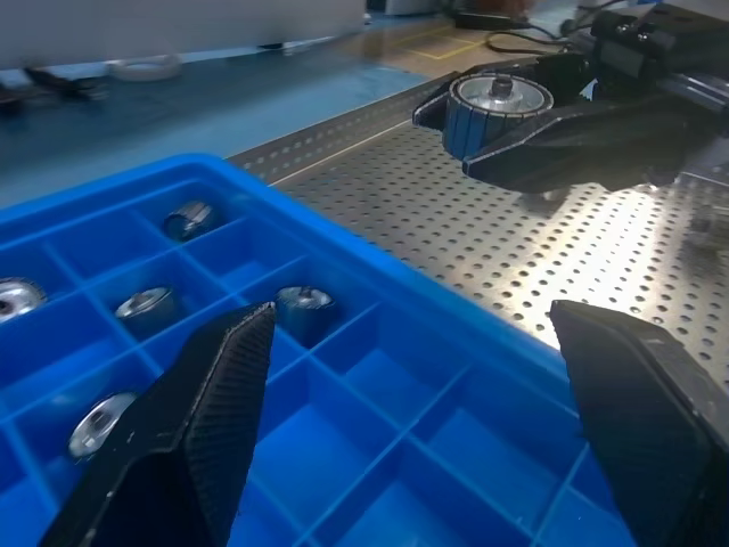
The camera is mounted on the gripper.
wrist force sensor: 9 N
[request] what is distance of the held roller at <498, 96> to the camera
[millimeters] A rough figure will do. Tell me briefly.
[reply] Somewhere near 161 mm.
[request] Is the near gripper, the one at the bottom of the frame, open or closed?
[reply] Open
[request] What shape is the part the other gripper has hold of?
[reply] Cylindrical
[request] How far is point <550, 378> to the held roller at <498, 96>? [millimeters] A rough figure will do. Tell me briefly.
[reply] Just about 115 mm.
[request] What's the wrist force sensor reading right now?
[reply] The wrist force sensor reads 9 N.
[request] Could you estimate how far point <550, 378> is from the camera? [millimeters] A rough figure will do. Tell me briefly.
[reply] Around 186 mm.
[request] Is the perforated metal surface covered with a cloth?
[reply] No, it's bare
